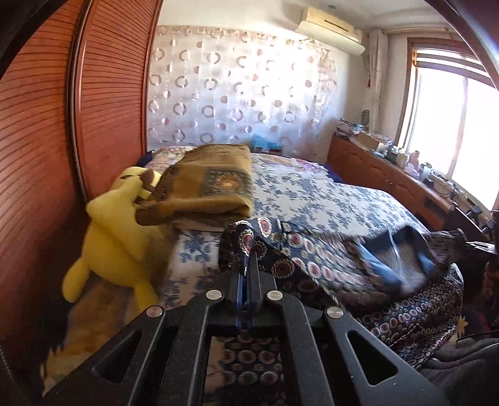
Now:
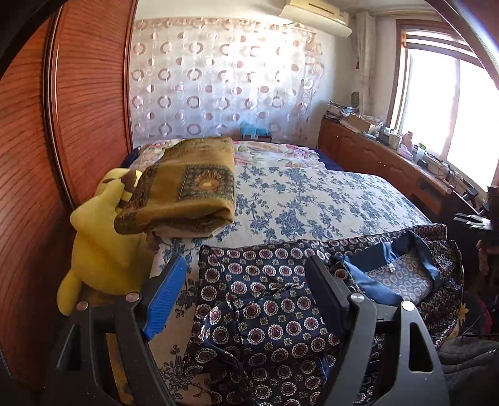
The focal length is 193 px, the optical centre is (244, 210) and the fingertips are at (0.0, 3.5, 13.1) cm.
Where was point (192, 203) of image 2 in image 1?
[214, 199]
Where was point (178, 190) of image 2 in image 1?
[200, 187]
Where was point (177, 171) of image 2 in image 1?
[199, 171]
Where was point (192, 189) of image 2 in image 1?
[214, 187]
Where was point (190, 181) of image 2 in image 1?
[212, 180]
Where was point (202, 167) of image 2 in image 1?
[223, 169]
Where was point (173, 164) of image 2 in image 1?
[195, 164]
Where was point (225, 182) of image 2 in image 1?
[244, 184]
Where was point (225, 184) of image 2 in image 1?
[244, 185]
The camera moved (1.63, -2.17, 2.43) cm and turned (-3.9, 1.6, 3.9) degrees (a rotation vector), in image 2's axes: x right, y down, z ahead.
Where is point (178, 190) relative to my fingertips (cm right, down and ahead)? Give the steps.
Same point in image 1: (200, 187)
Lens distortion: too large to triangulate
Estimated depth ≈ 27.8 cm
Right of the camera ≈ -10.1 cm
Down from the camera ≈ -3.0 cm
Offset = (right, down, depth) - fingertips = (-10.1, -3.0, 27.8) - (0.0, 3.5, 13.1) = (-10.1, -6.5, 14.7) cm
If I closed now, would that point be between the fingertips? no
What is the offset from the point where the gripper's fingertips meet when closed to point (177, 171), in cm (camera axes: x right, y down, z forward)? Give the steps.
Same point in image 1: (199, 171)
Lens distortion: too large to triangulate
Estimated depth ≈ 31.1 cm
Right of the camera ≈ -11.6 cm
Down from the camera ≈ -6.6 cm
Offset = (right, down, depth) - fingertips = (-11.6, -6.6, 31.1) - (0.0, 3.5, 13.1) = (-11.6, -10.1, 18.0) cm
If I closed now, would that point be between the fingertips? no
